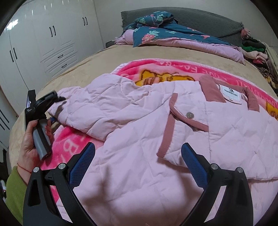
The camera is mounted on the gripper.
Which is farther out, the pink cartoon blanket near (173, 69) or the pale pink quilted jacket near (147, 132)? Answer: The pink cartoon blanket.
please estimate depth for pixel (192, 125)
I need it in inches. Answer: Approximately 6.0 inches.
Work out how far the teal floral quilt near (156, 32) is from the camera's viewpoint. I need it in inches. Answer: Approximately 32.1 inches.
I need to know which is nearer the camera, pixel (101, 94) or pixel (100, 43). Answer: Pixel (101, 94).
